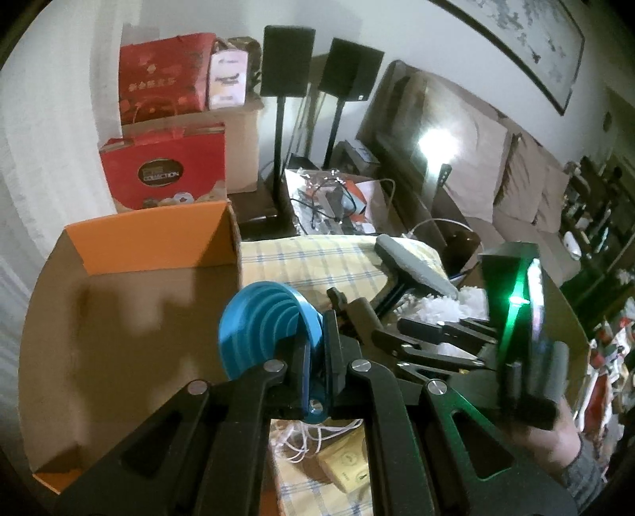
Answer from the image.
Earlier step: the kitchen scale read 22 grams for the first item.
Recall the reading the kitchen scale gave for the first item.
The scale read 22 grams.
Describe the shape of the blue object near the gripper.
round and ridged, like a cone
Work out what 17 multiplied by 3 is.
17 multiplied by 3 is 51.
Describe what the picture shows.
A black gripper is near a blue ridged object above a cluttered table, with an open cardboard box, red gift bags, speakers and a sofa around it.
Can you tell me which is farther away, the spot at pixel (385, 62) or the spot at pixel (424, 260)? Reply in plain English.
Looking at the spot at pixel (385, 62) and the spot at pixel (424, 260), the one further back is the spot at pixel (385, 62).
Which is the more distant of the spot at pixel (253, 226) and the collapsible silicone funnel seen at (265, 326)? Reply in plain English.
Of the spot at pixel (253, 226) and the collapsible silicone funnel seen at (265, 326), the one sitting further away is the spot at pixel (253, 226).
which one closer to camera, the spot at pixel (365, 283) or the spot at pixel (159, 272)? Reply in plain English.
Of the spot at pixel (365, 283) and the spot at pixel (159, 272), the shallower in depth is the spot at pixel (159, 272).
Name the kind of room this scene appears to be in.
a cluttered living room
